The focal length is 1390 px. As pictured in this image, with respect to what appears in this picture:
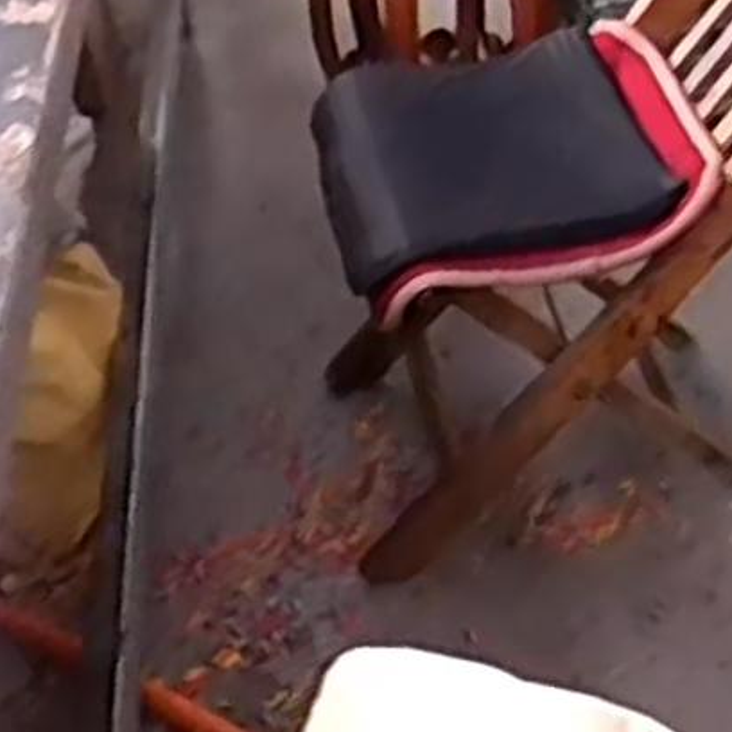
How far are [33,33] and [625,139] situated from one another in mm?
538

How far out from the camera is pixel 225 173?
250.1 cm

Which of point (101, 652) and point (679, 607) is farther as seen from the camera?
point (679, 607)

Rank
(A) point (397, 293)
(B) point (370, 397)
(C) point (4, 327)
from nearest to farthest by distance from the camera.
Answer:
(C) point (4, 327) → (A) point (397, 293) → (B) point (370, 397)

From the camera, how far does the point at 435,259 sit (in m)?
1.14

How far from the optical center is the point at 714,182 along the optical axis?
112.3 cm

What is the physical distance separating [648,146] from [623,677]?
1.669ft

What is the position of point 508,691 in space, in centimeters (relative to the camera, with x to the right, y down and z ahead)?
(6.2, 14.1, 60.1)

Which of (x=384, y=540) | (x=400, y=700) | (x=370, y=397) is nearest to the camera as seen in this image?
(x=400, y=700)

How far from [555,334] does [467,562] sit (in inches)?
13.12

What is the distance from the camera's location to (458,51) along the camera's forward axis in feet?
6.75

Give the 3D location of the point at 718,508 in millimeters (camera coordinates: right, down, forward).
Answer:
(356, 145, 1382)

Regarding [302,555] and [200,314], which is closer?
[302,555]

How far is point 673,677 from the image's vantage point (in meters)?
1.31

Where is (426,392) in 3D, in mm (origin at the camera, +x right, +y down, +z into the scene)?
(60, 26, 1373)

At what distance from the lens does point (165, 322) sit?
5.602 ft

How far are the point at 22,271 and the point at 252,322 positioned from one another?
738mm

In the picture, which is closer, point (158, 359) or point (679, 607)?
point (679, 607)

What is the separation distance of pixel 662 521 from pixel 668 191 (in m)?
0.34

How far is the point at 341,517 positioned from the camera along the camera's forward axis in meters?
1.44

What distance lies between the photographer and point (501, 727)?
58.6cm

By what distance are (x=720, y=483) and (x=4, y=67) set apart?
769 millimetres

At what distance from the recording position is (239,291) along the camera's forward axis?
1640 millimetres
